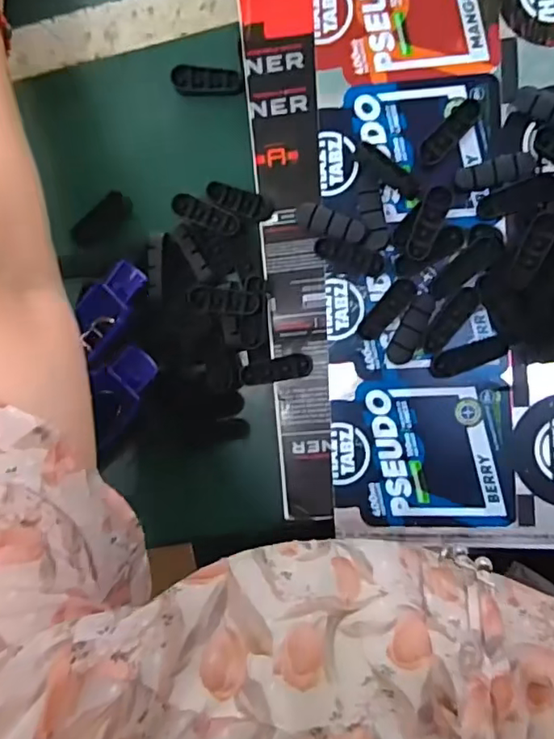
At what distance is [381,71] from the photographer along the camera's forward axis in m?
0.367

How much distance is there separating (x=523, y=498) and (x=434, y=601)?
0.111 metres

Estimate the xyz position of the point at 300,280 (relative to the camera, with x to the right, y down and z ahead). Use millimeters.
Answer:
(16, -61, 384)

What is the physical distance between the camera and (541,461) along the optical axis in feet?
1.172

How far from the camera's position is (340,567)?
300 millimetres

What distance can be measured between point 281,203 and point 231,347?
0.103 metres

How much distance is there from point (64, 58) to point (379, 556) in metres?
0.401

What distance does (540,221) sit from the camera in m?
0.340

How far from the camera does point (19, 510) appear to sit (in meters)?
0.233

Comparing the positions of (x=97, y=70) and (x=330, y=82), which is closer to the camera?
(x=330, y=82)

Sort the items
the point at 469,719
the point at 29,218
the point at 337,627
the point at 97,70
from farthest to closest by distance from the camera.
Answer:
1. the point at 97,70
2. the point at 29,218
3. the point at 337,627
4. the point at 469,719

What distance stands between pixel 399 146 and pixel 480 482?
22.4 centimetres

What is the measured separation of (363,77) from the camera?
36.8 centimetres

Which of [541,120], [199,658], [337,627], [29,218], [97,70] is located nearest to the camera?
[199,658]

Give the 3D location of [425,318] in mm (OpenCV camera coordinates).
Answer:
(96, -33, 364)

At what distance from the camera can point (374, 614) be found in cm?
27.6

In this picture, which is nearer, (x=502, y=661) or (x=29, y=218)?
(x=502, y=661)

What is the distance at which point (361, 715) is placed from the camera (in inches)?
8.82

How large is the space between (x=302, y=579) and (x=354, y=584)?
29 mm

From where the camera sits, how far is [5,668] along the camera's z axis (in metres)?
0.193

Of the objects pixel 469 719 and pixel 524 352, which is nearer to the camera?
pixel 469 719

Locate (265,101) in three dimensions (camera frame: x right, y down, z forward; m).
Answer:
(-0.008, -0.179, 0.377)

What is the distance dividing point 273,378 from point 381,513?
0.114m
